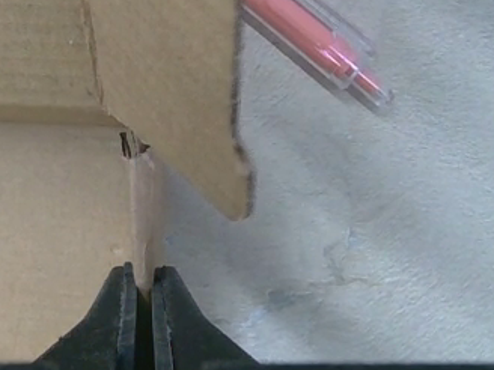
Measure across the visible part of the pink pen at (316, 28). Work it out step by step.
True size ~ 1.6 cm
Edge pixels: (292, 57), (331, 11)
Apparent size = sqrt((331 - 292)**2 + (57 - 11)**2) = 60 px
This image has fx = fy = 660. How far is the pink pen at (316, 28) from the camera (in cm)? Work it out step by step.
Distance = focal length * true size / apparent size = 660 * 1.6 / 60 = 17.6 cm
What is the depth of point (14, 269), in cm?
18.8
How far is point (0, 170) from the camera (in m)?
0.184
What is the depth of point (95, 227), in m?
0.182
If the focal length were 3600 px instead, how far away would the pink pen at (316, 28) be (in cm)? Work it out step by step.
Distance = focal length * true size / apparent size = 3600 * 1.6 / 60 = 96.0 cm
